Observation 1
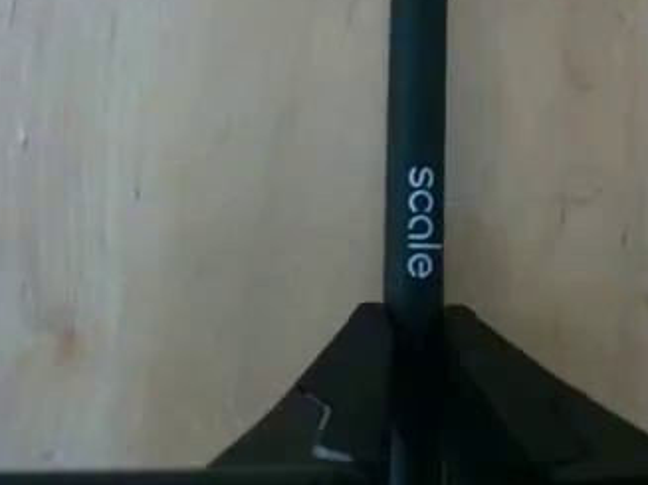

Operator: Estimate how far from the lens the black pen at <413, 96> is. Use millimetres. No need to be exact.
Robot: 87 mm
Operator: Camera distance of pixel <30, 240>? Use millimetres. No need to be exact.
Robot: 94 mm
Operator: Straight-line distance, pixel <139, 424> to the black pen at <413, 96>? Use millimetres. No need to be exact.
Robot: 60 mm
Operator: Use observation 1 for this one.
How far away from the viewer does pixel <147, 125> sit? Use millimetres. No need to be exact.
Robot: 92 mm
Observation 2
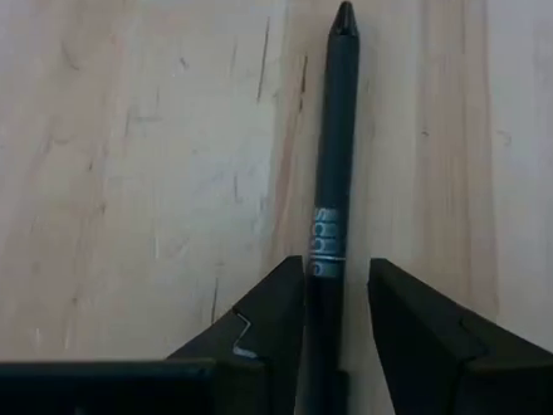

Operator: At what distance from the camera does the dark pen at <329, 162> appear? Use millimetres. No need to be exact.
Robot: 109 mm
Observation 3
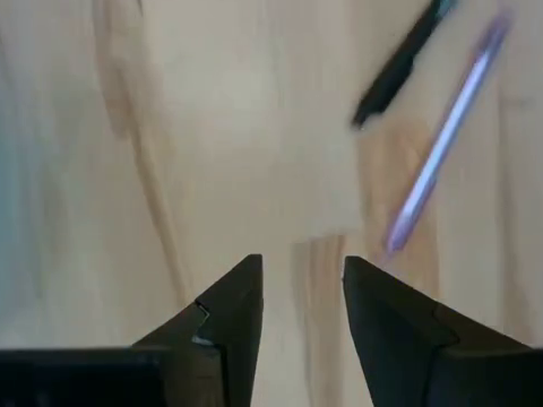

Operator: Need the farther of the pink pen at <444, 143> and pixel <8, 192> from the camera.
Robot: the pink pen at <444, 143>
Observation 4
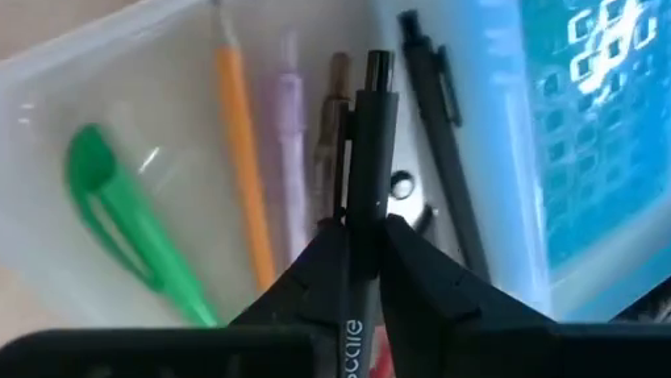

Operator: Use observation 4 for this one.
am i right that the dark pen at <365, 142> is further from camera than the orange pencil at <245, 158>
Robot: no
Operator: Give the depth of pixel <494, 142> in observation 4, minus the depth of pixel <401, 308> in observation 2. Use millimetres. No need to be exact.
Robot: 87 mm
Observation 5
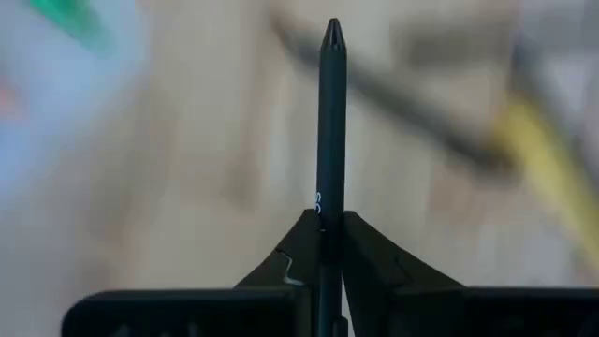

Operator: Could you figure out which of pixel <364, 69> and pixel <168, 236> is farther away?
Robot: pixel <364, 69>
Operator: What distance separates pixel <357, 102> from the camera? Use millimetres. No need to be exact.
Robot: 160 mm
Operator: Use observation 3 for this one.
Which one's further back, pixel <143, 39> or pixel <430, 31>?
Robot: pixel <430, 31>
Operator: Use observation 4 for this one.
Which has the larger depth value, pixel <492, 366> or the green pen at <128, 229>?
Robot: the green pen at <128, 229>
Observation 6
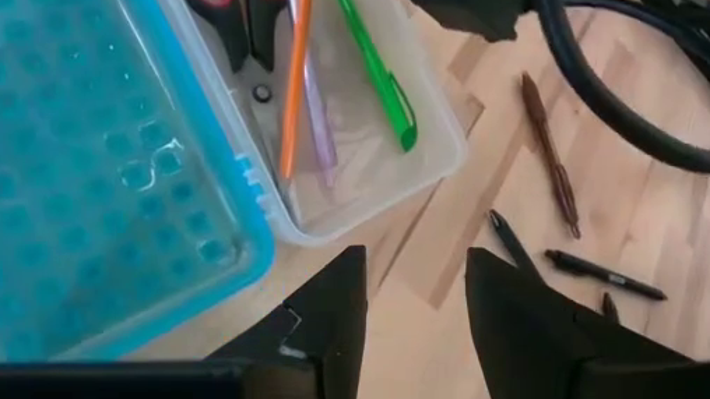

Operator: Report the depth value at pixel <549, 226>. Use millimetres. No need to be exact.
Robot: 352 mm
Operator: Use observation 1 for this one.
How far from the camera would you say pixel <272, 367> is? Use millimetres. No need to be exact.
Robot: 91 mm
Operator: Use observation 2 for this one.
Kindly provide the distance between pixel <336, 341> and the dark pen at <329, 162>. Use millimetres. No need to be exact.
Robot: 46 mm
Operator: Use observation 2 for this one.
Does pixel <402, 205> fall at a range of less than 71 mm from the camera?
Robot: no
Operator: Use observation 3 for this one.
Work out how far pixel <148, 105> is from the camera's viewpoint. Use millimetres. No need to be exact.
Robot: 162 mm
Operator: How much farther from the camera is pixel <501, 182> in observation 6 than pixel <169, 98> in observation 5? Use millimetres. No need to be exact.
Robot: 198 mm
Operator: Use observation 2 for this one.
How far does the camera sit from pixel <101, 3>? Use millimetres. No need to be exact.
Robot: 112 mm
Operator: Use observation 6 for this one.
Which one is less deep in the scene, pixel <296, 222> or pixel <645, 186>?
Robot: pixel <296, 222>
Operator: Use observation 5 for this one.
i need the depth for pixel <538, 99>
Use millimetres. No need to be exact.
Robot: 183 mm
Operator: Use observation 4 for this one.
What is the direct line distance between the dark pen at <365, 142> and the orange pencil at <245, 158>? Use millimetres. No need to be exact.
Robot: 48 mm
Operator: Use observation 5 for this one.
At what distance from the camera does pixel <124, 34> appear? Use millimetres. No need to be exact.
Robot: 141 mm
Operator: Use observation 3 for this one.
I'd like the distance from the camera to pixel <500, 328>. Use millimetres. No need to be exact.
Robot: 231 mm
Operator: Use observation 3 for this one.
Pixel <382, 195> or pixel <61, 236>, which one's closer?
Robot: pixel <61, 236>
